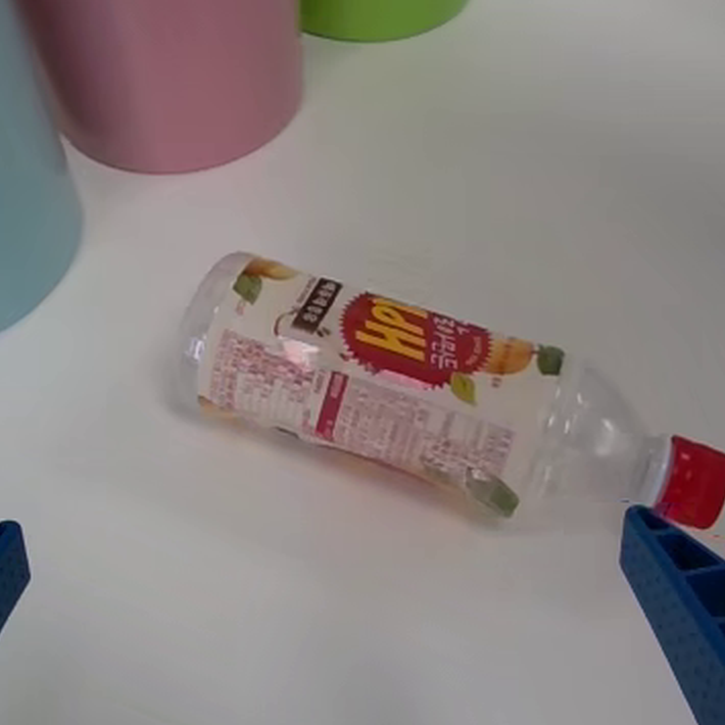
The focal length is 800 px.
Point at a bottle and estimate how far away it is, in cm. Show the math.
Location: (503, 425)
Edges: (432, 482), (480, 327)
Span in pixels = sqrt((480 - 432)^2 + (482 - 327)^2) = 162 px
True span: about 6.1 cm
Depth = focal length * true span / span in pixels = 800 * 6.1 / 162 = 30.1 cm
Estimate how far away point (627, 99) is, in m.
0.476
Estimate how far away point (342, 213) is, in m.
0.427
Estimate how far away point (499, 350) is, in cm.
30.1
